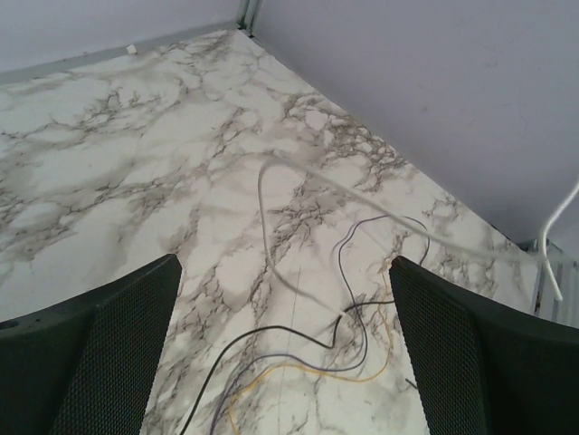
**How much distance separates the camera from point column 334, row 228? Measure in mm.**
Point column 334, row 228 sits about 478 mm away.

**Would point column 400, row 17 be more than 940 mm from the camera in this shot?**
no

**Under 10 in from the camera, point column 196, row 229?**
no

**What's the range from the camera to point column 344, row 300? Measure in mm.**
Point column 344, row 300 sits about 417 mm away.

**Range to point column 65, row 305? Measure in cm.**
Maybe 9.2 cm.

